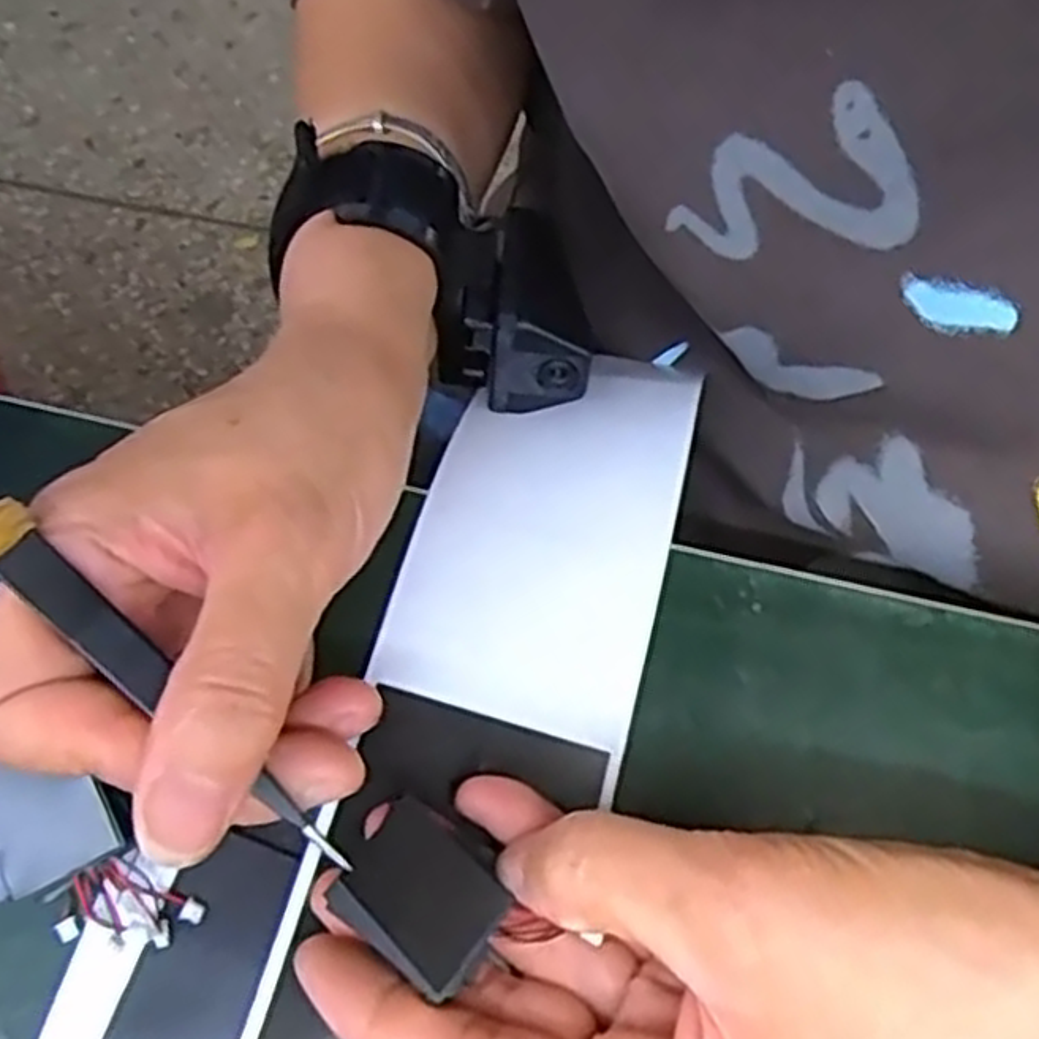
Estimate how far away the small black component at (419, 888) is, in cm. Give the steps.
Edges: (354, 848), (486, 955)
True size ~ 3.5 cm
Apparent size = sqrt((486 - 354)**2 + (955 - 848)**2) = 170 px
Focal length ~ 1050 px
Depth = focal length * true size / apparent size = 1050 * 3.5 / 170 = 21.6 cm
